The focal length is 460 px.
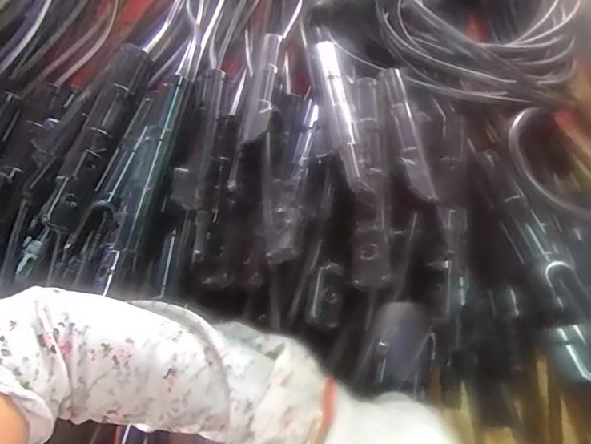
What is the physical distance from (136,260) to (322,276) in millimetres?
144

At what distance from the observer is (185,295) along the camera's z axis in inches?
13.98

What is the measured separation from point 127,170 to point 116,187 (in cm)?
1.7

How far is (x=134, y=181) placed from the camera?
0.37m

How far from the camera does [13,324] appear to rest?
26.9cm

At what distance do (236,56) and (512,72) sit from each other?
0.30m

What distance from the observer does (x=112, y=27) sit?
601 mm

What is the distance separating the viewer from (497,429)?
37.5 cm

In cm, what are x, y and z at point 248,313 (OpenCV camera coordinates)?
(-3.5, 6.8, 34.2)

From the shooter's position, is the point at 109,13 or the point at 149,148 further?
the point at 109,13

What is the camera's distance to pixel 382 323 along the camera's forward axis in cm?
33.4

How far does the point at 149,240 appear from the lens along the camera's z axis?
0.36 meters

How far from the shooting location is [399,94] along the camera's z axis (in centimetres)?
41.0

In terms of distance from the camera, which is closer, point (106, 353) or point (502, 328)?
point (106, 353)

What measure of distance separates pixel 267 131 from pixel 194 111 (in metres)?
0.07

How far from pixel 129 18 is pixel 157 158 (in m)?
0.34

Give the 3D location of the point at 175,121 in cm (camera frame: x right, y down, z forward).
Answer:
(-9.9, -8.3, 38.3)

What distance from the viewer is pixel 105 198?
373mm

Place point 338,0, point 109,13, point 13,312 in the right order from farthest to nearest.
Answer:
point 109,13, point 338,0, point 13,312

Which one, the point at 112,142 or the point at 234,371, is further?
the point at 112,142

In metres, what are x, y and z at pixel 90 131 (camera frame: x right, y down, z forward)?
(-0.175, -0.077, 0.395)

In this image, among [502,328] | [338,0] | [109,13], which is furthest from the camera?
[109,13]

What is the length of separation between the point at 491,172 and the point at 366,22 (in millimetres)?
221
